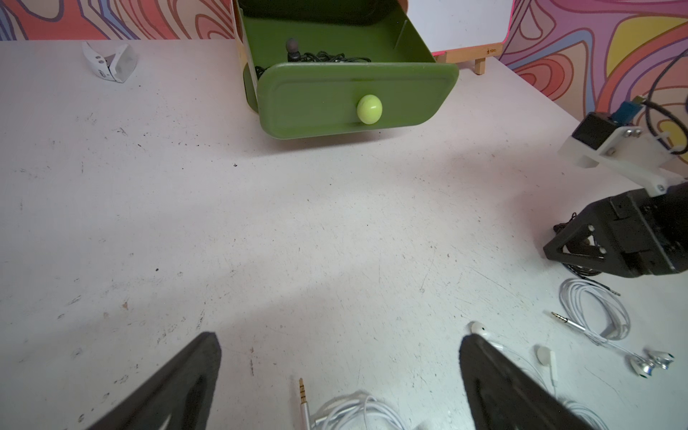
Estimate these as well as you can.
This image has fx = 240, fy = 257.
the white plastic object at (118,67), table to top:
2.4 centimeters
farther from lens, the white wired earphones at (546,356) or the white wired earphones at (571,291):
The white wired earphones at (571,291)
